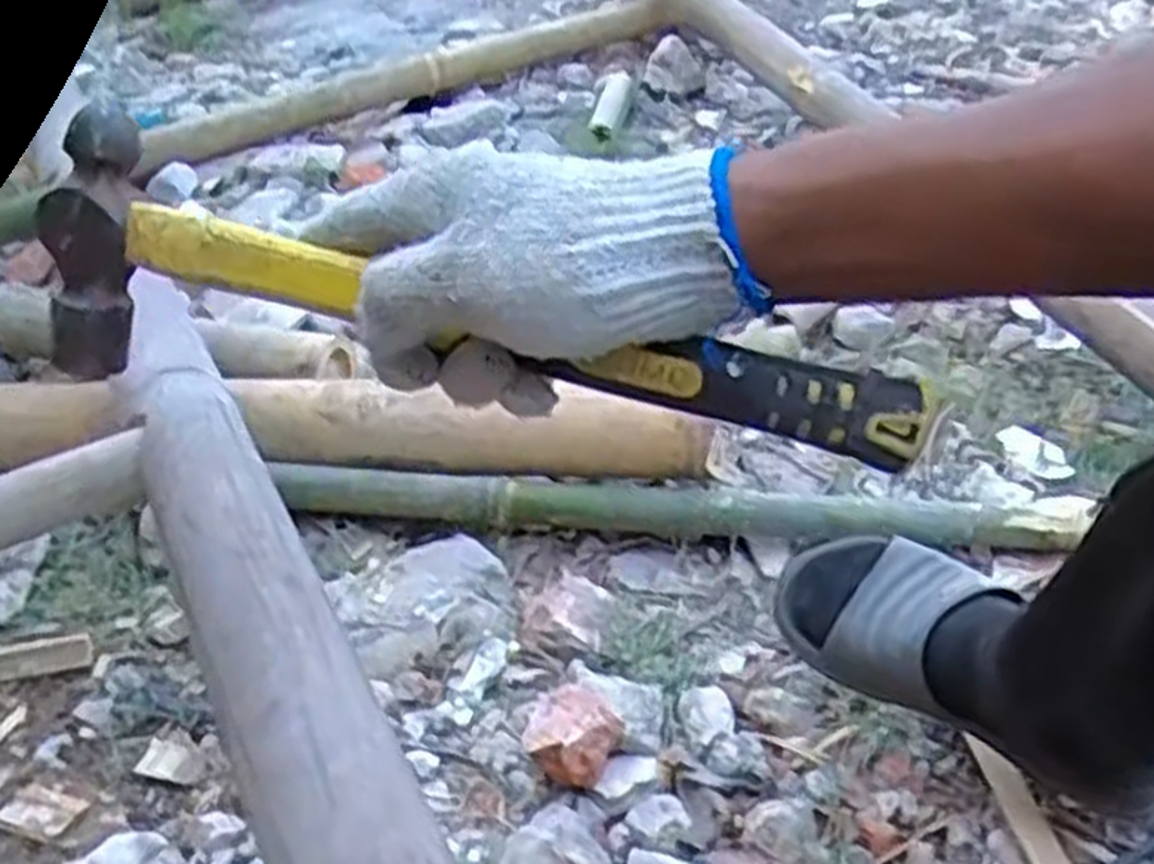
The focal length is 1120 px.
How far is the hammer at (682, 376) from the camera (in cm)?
38.3
